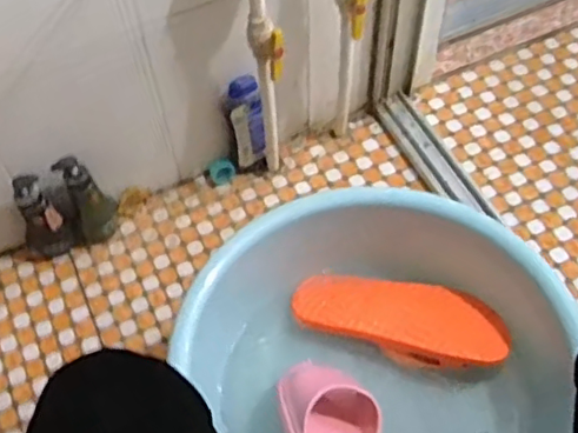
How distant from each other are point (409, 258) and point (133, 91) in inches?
18.91

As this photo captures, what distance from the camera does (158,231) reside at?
1204mm

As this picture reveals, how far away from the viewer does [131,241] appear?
1197 mm

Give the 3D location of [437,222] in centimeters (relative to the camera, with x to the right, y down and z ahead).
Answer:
(17.3, 0.9, 83.3)

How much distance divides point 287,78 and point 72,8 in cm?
39.2

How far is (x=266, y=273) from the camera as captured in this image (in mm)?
899

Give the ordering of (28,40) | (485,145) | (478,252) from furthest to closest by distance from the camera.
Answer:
(485,145)
(28,40)
(478,252)

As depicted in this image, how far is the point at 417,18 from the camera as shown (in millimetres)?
1182

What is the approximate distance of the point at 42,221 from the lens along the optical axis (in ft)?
3.581

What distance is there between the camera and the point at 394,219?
0.861 meters

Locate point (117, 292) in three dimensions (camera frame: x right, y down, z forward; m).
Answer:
(-0.286, 0.127, 1.141)

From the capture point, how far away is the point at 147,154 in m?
1.156

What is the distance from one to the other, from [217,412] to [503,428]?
0.339 m

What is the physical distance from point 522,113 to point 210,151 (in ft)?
1.829

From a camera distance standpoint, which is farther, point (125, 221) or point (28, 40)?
point (125, 221)

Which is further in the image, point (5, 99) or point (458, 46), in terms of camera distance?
point (458, 46)

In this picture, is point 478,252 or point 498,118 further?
point 498,118

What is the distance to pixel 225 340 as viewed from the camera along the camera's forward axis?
826mm

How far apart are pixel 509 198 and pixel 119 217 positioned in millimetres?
664

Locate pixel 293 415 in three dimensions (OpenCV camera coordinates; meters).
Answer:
(0.004, 0.213, 0.737)

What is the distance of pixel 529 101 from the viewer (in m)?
1.299

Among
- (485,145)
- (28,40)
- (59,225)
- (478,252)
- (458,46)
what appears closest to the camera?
(478,252)

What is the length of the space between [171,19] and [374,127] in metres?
0.446
